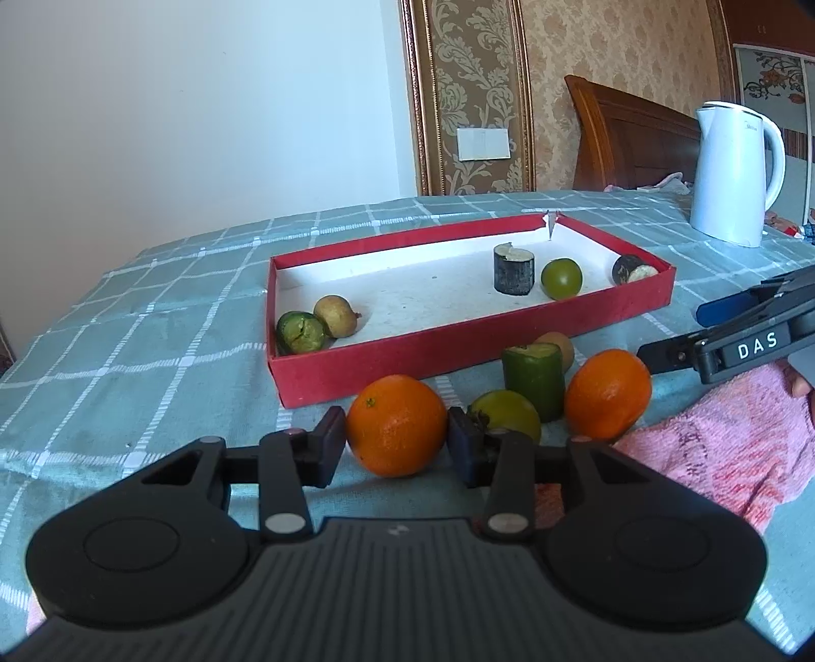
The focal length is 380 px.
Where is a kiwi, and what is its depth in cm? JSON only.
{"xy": [332, 309], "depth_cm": 24.7}
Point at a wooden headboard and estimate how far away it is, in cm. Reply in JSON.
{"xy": [635, 141], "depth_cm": 112.2}
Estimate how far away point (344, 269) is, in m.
0.360
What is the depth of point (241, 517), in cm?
13.6
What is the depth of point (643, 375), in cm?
14.1
